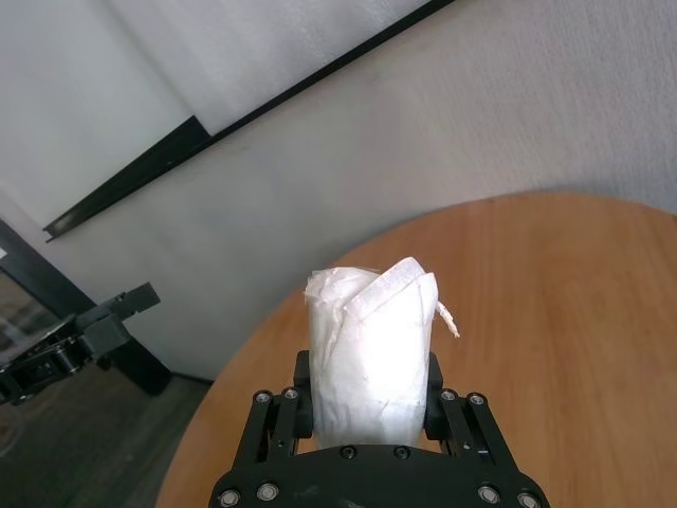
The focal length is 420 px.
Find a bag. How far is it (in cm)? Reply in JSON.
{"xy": [370, 350], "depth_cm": 12.8}
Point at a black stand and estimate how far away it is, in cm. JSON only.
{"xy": [74, 339], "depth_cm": 28.6}
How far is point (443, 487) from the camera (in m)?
0.104
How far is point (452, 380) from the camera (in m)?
0.365
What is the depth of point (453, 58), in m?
0.455
